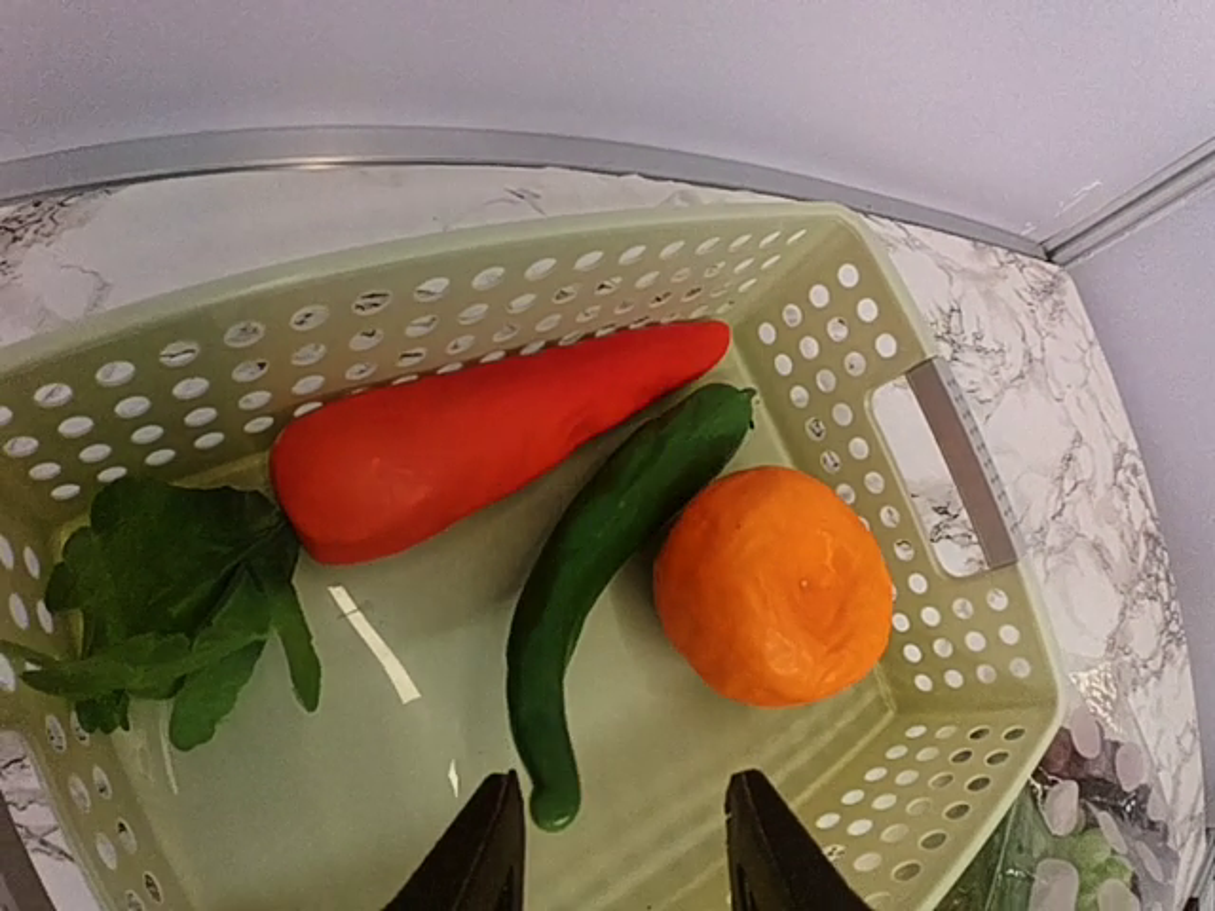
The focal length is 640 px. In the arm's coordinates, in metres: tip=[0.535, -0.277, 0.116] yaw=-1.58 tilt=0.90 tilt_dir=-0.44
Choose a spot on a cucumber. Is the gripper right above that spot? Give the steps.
Cucumber: at (676, 450)
Going straight down, the gripper lands at: (476, 756)
Offset right in the picture ~ 0.055 m
Offset up in the picture ~ 0.097 m
Picture right, in the arm's axes = (cos(yaw), sin(yaw)) = (cos(-1.58), sin(-1.58)) = (-0.009, -1.000)
Picture up, in the arm's axes = (-sin(yaw), cos(yaw)) = (1.000, -0.009)
Move = offset right * picture right + offset up * picture up = 0.055 * (-0.009, -1.000) + 0.097 * (1.000, -0.009) = (0.097, -0.056) m
Target = tip + move = (0.535, -0.277) + (0.097, -0.056) = (0.632, -0.333) m
Distance to move = sqrt(0.097**2 + (-0.056)**2) = 0.112 m
Lined up (within 0.02 m)? 0.112 >= 0.02, so no
